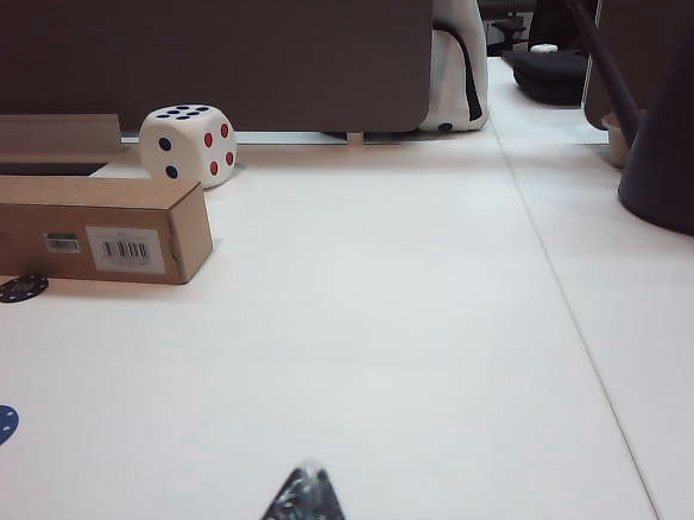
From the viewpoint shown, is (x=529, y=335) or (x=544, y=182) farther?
(x=544, y=182)

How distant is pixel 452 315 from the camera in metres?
0.393

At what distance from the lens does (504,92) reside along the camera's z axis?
3.344 feet

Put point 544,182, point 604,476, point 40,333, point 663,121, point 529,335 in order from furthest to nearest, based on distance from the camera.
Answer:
point 544,182 > point 663,121 > point 40,333 > point 529,335 > point 604,476

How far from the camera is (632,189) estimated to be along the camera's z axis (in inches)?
20.89

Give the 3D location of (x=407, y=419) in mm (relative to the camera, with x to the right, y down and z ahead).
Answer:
(34, 91, 306)

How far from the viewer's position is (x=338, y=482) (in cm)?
27.1

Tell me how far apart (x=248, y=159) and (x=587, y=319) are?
0.488 m

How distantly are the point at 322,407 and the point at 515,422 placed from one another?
0.360 ft

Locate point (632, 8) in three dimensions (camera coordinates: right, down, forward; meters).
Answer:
(0.320, -0.281, 0.600)

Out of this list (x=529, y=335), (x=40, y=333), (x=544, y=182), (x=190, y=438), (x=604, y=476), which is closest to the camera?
(x=604, y=476)

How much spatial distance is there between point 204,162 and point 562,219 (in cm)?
38.5

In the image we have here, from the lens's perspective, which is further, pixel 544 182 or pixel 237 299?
pixel 544 182

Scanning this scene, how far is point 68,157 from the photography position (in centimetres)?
76.1

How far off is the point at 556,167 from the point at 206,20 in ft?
1.549

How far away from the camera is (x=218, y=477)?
277 millimetres

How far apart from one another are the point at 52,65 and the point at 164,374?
584mm

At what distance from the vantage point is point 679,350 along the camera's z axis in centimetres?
34.8

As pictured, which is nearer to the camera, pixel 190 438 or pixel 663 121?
pixel 190 438

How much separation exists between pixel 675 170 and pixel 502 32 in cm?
316.1

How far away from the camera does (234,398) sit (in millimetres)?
327

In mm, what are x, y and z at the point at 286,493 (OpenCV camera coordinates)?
(-29, 115, 267)

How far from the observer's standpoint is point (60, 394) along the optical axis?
337mm
